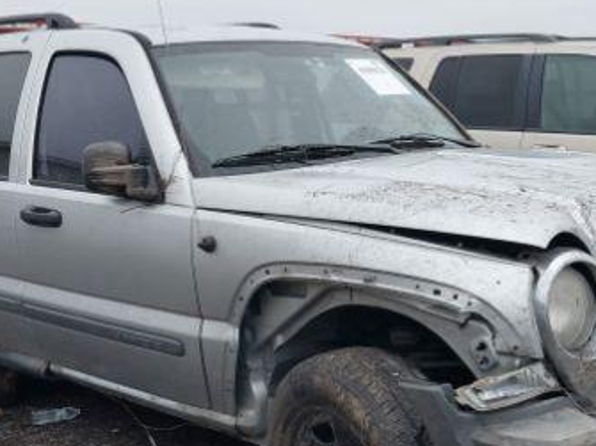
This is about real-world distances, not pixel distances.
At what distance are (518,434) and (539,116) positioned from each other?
454cm

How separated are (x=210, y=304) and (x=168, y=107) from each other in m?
0.82

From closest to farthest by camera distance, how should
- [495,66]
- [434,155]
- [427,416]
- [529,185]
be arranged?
[427,416] < [529,185] < [434,155] < [495,66]

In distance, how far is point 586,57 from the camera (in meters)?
6.49

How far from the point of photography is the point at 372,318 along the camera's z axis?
316 centimetres

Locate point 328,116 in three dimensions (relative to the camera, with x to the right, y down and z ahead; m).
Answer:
(0.13, -0.45, 3.98)

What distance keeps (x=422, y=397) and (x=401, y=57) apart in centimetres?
525

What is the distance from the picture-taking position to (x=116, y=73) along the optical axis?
12.8 feet

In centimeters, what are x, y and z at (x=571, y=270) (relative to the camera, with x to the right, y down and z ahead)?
(80, 14, 268)

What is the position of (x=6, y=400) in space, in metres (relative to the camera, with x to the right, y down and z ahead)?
(-1.63, 0.99, 5.15)

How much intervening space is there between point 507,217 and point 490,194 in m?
0.25

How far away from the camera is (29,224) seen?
4.14 meters

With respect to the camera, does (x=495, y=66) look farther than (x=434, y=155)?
Yes

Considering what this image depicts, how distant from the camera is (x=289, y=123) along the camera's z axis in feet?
12.6

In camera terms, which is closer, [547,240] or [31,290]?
[547,240]

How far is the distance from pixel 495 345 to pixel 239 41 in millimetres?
2114

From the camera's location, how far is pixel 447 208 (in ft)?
9.25

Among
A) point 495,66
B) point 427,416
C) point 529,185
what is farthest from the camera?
point 495,66

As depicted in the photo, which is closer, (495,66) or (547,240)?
(547,240)

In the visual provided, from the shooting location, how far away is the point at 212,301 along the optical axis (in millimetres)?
3351

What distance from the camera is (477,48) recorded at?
7059 millimetres

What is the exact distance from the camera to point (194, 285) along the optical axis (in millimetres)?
3403

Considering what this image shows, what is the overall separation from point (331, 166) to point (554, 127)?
3.45 meters
